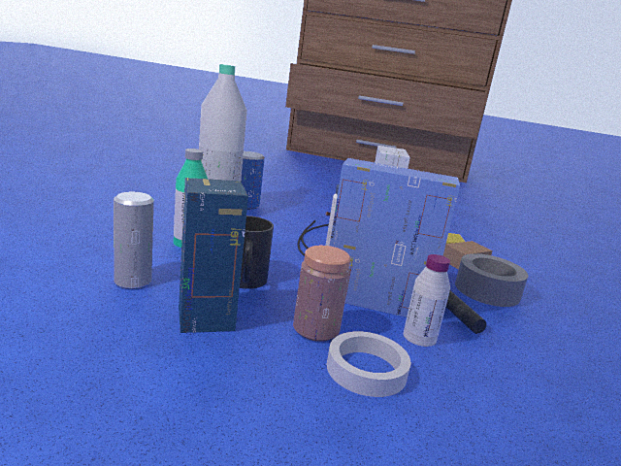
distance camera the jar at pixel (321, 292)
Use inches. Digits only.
24.7

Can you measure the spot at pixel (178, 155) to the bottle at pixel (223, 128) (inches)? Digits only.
25.6

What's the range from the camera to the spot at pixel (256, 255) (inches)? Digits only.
29.7

